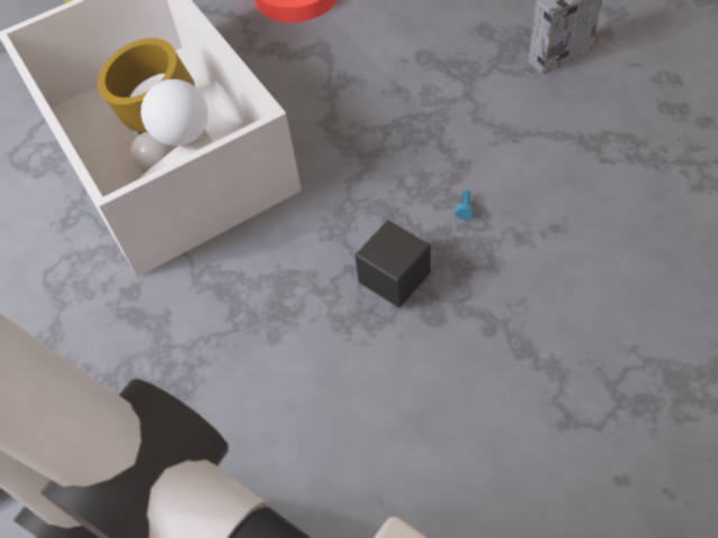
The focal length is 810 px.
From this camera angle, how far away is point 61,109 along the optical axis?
995mm

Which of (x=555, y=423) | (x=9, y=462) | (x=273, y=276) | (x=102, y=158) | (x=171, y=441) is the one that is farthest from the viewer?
(x=102, y=158)

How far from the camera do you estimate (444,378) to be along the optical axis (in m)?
0.76

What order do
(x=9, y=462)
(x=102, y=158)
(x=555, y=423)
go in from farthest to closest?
(x=102, y=158)
(x=555, y=423)
(x=9, y=462)

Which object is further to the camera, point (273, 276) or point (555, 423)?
point (273, 276)

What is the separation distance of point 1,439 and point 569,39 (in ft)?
2.56

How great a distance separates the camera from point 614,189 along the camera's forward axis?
86.9cm

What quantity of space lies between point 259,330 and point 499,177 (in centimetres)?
31.1

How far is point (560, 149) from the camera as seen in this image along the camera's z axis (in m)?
0.91

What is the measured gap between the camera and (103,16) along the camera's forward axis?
37.41 inches

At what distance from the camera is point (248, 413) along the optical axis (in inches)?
29.72

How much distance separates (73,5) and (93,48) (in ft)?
0.21

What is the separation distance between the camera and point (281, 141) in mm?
826

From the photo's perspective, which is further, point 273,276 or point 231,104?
point 231,104

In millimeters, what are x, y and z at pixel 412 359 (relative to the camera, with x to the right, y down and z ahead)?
(51, 86, 774)

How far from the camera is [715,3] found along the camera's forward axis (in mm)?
1020

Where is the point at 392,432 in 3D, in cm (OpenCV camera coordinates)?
(3.0, 14.8, 73.4)

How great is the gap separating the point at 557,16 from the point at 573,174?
0.18 meters

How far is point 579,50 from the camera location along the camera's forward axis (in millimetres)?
976

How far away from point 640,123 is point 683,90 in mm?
77

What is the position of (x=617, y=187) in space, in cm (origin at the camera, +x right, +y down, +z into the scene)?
(27.7, -8.7, 87.0)

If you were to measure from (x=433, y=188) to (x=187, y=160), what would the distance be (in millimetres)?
270
